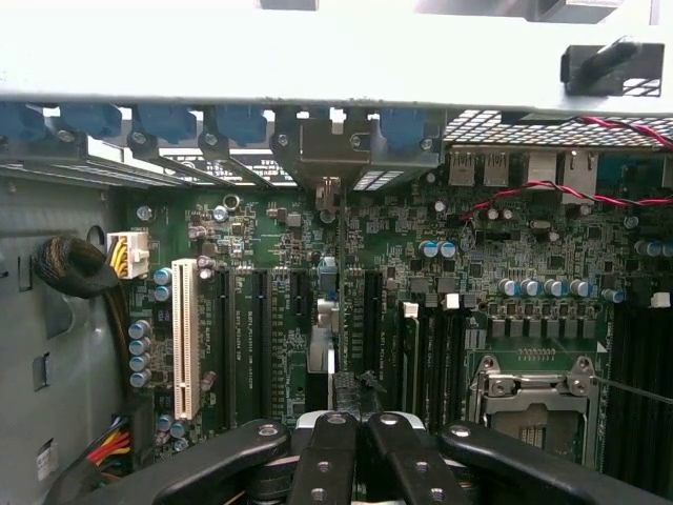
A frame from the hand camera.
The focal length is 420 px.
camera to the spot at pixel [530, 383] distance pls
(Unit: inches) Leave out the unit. 9.2
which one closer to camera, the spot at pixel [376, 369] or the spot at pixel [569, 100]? spot at pixel [569, 100]
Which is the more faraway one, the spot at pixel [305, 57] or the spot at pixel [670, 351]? spot at pixel [670, 351]
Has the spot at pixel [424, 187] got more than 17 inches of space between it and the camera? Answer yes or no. no
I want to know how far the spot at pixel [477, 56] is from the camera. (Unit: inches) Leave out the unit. 3.0
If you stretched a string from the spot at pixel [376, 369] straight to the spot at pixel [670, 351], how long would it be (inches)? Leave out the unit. 6.7
